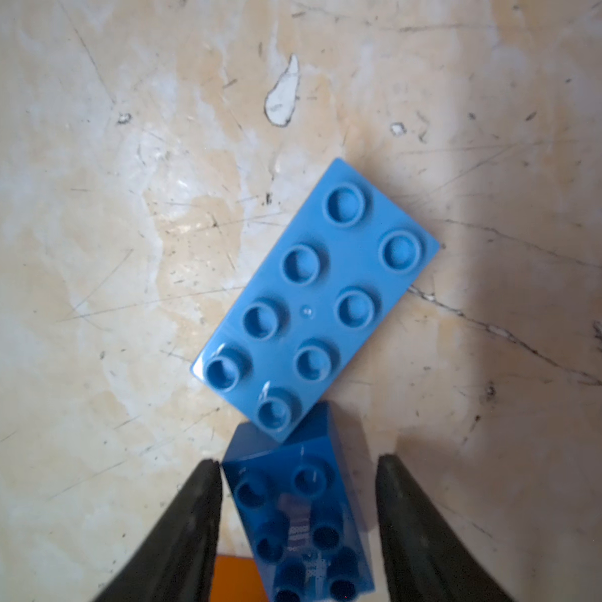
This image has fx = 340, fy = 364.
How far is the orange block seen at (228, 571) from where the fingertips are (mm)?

52 mm

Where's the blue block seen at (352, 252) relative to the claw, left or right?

Right

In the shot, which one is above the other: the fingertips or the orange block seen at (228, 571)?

The fingertips

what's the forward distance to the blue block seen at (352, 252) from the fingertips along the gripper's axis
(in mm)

16 mm

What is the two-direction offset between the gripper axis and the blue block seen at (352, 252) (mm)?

14 mm to the right, 60 mm up

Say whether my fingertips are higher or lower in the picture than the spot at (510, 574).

Higher

